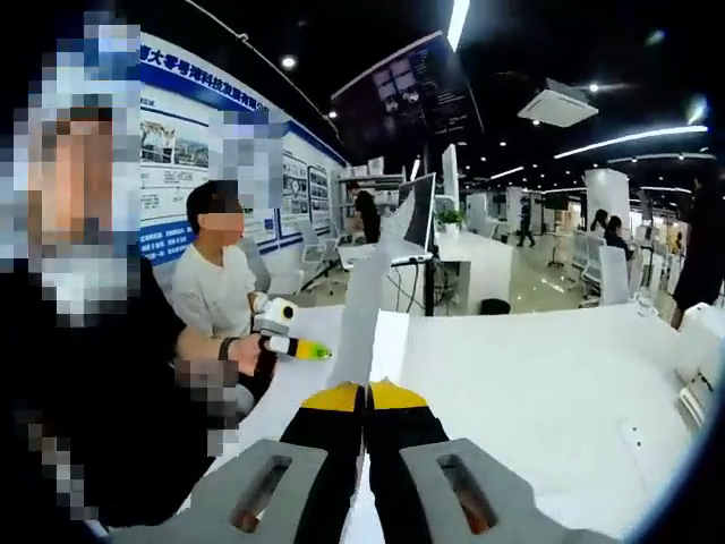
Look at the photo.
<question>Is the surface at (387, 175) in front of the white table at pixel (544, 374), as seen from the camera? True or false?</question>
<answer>False</answer>
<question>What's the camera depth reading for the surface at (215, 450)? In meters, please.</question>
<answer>0.21 meters</answer>
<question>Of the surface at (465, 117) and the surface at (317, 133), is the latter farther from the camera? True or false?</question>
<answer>True</answer>
